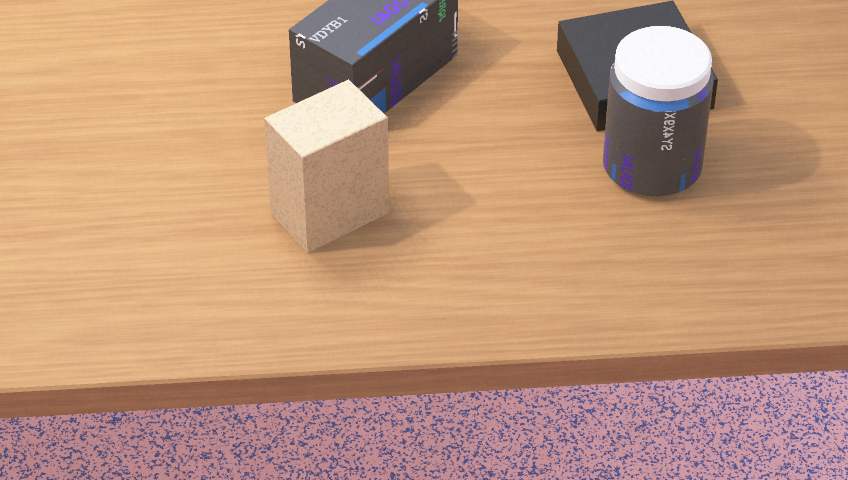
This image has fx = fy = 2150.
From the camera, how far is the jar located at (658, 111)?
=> roughly 148 cm
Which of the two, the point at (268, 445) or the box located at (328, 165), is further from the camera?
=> the point at (268, 445)
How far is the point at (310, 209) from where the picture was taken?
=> roughly 148 cm
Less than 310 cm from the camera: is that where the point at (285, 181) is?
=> yep
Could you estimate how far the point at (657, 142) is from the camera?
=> roughly 150 cm
